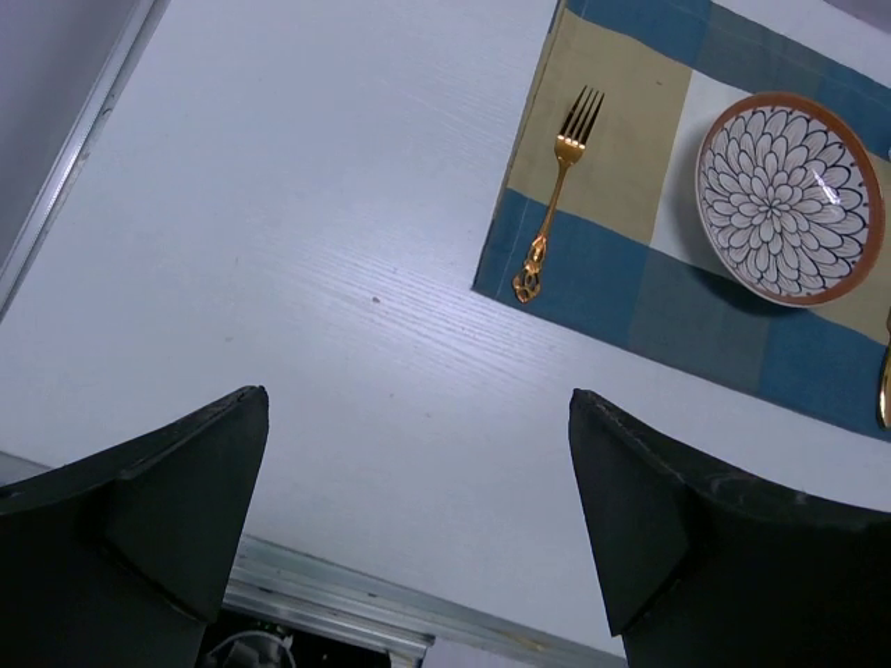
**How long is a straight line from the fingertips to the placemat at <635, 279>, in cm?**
Roughly 40.3 cm.

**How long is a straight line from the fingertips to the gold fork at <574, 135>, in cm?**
Roughly 42.8 cm.

